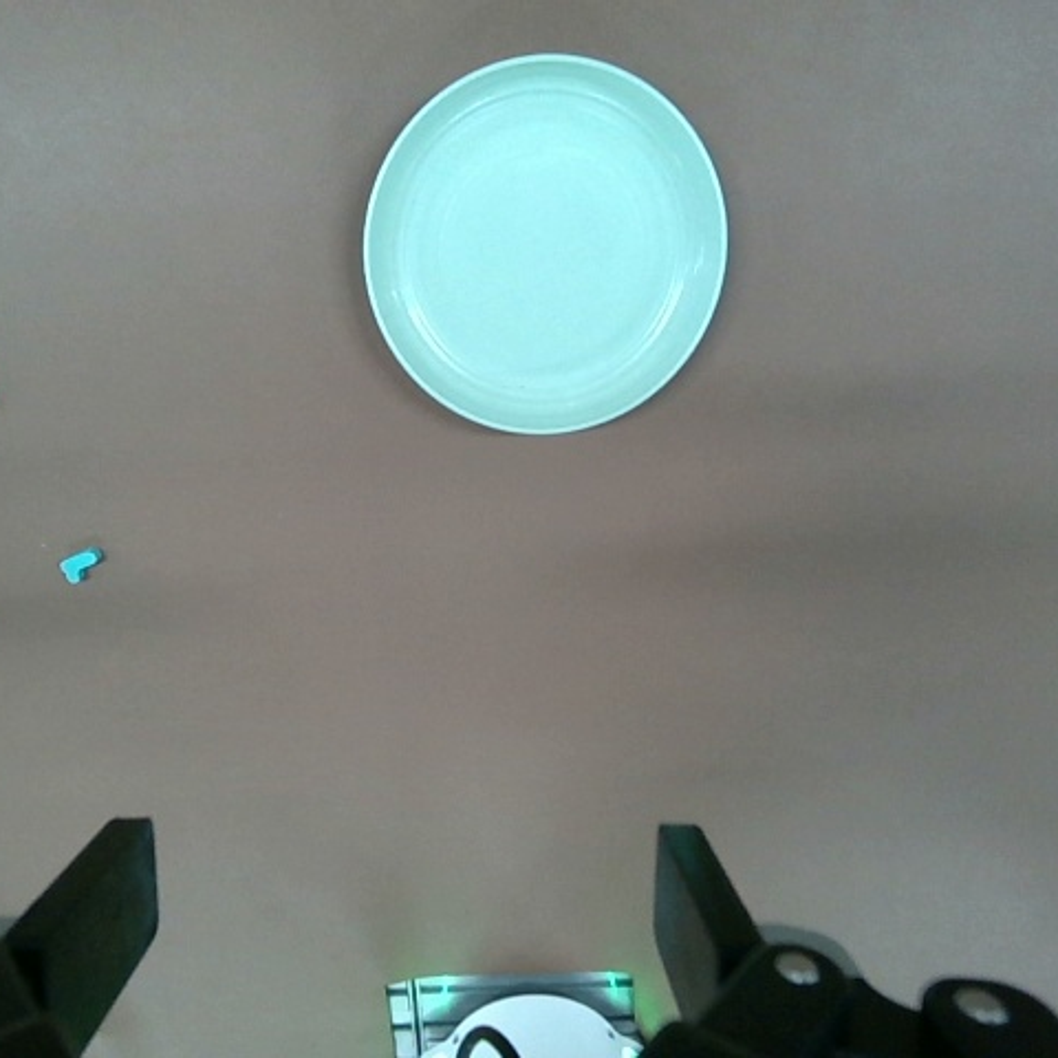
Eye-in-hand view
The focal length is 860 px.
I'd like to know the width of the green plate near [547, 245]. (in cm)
Looks like 19.8 centimeters.

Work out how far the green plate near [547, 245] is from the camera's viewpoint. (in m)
0.483 meters or so.

